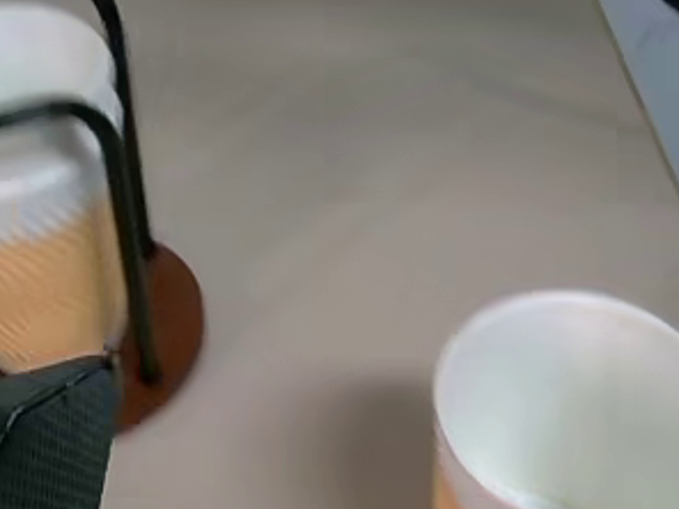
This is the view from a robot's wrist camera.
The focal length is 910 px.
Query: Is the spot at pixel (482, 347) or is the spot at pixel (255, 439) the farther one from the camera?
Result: The spot at pixel (255, 439)
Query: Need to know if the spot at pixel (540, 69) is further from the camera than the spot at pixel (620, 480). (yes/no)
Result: Yes
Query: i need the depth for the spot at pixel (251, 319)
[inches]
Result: Roughly 13.0 inches
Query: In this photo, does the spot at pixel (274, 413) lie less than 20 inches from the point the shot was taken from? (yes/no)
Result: Yes
